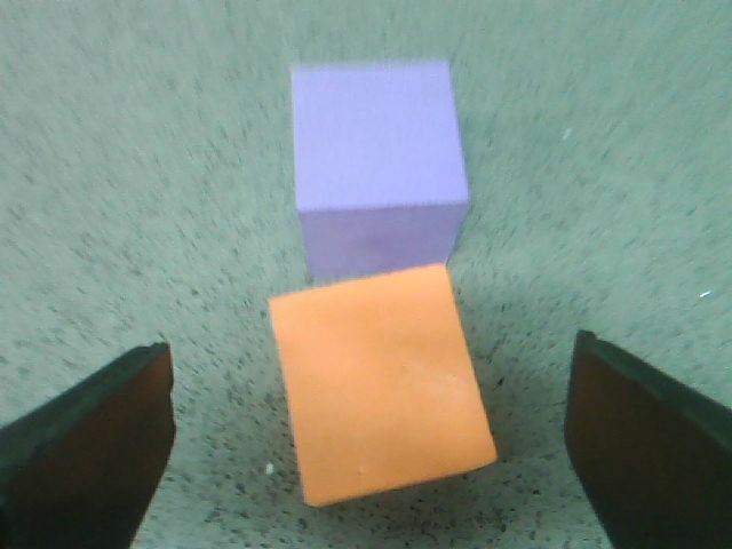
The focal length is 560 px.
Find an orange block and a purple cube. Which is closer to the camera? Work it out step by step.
Orange block: at (387, 414), depth ≈ 16.5 cm
Purple cube: at (380, 168), depth ≈ 20.1 cm
Comparison: 16.5 < 20.1
Answer: orange block
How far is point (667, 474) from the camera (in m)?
0.076
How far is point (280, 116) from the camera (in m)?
0.285
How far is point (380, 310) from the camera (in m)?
0.180
